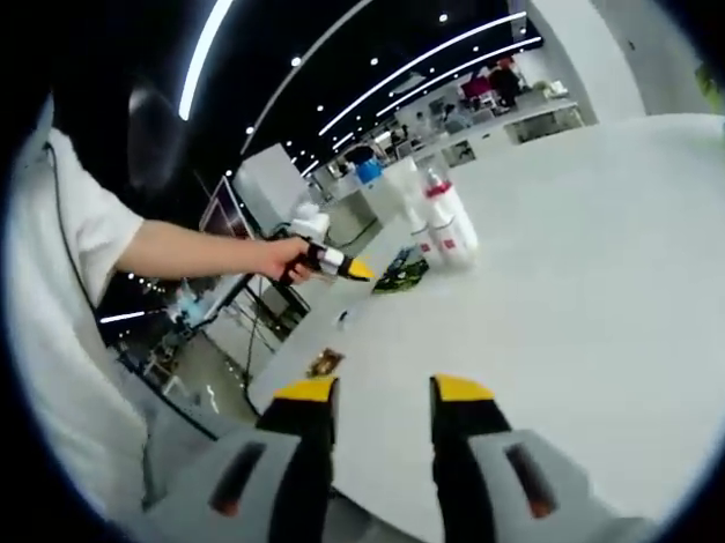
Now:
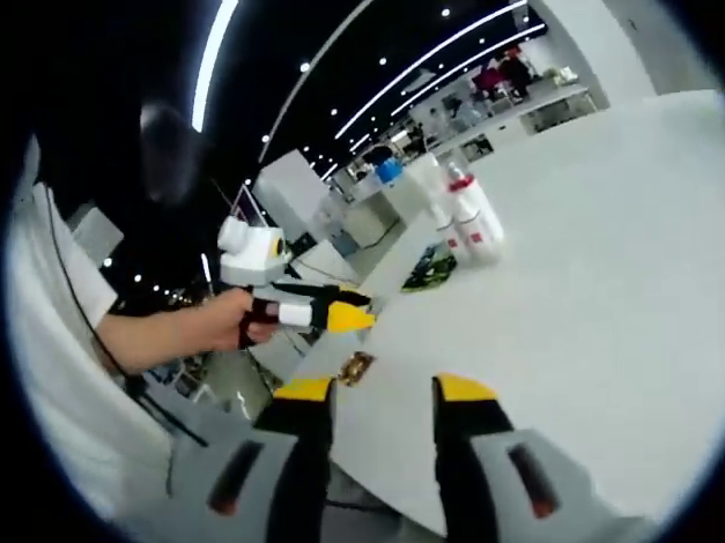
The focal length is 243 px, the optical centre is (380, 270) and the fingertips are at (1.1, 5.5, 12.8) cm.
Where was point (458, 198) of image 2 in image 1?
[434, 204]
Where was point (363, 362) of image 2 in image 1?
[331, 360]
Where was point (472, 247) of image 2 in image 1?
[445, 253]
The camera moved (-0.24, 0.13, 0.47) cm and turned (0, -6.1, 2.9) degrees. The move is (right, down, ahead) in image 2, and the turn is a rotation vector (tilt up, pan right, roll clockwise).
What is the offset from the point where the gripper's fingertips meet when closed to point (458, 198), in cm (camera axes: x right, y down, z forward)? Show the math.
Same point in image 1: (434, 204)
Lens distortion: small
Corrected for the turn = (434, 204) rotated by (0, 6.1, -2.9) degrees = (458, 199)
Disparity in y = 199 − 198 = 1 px, too small to triangulate
Estimated depth ≈ 31.8 cm
Right of the camera ≈ 10.9 cm
Down from the camera ≈ -10.2 cm
Offset = (right, down, depth) − fingertips = (10.9, -10.2, 31.8) − (1.1, 5.5, 12.8) = (9.8, -15.7, 19.0) cm
Between the fingers? no
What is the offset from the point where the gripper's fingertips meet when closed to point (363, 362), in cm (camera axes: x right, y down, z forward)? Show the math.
Same point in image 1: (331, 360)
Lens distortion: small
Corrected for the turn = (331, 360) rotated by (0, 6.1, -2.9) degrees = (362, 360)
Disparity in y = 360 − 362 = -2 px, too small to triangulate
Estimated depth ≈ 35.3 cm
Right of the camera ≈ -2.6 cm
Down from the camera ≈ 14.1 cm
Offset = (right, down, depth) − fingertips = (-2.6, 14.1, 35.3) − (1.1, 5.5, 12.8) = (-3.7, 8.6, 22.5) cm
Between the fingers? no
